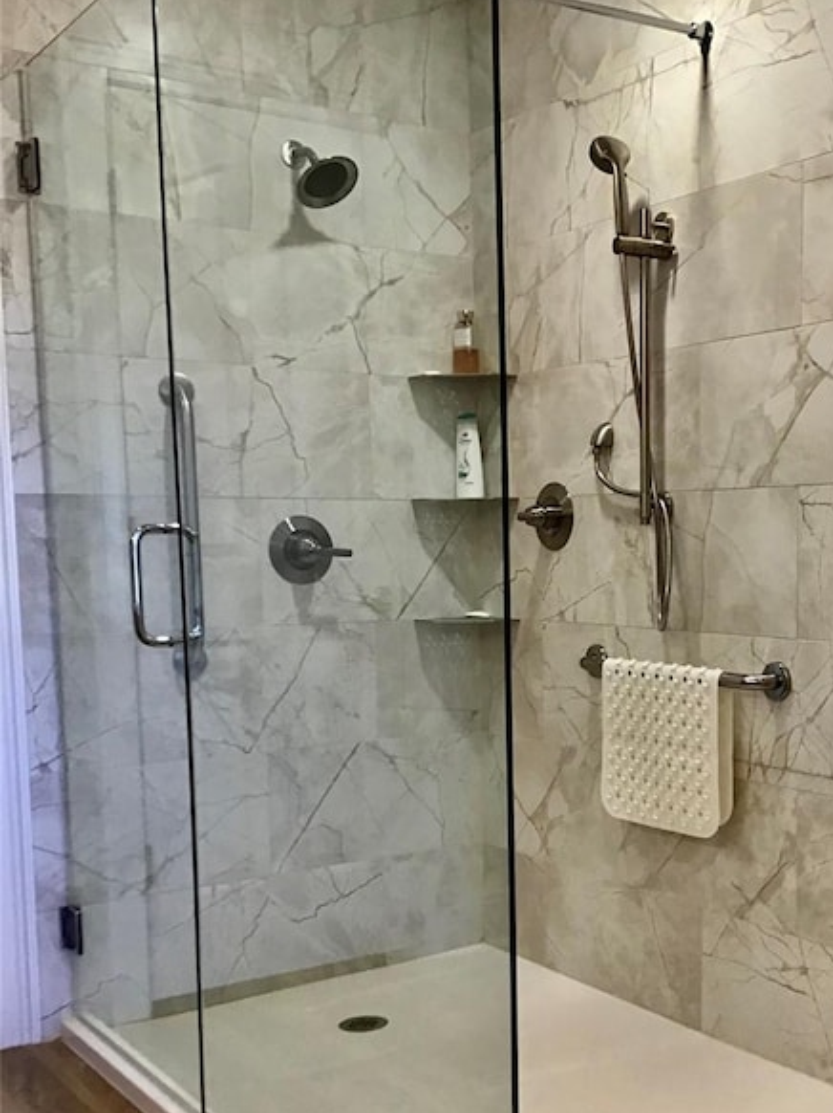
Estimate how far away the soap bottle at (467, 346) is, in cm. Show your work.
Edges: (466, 309), (466, 376)
Physical span ≈ 8.6 cm
Span in the image = 376 - 309 = 67 px
Focal length ≈ 1400 px
Distance = focal length * physical span / span in the image = 1400 * 8.6 / 67 = 179.7 cm
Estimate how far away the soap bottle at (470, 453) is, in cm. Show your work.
Edges: (468, 416), (470, 499)
Physical span ≈ 10.8 cm
Span in the image = sqrt((470 - 468)^2 + (499 - 416)^2) = 83 px
Distance = focal length * physical span / span in the image = 1400 * 10.8 / 83 = 182.2 cm
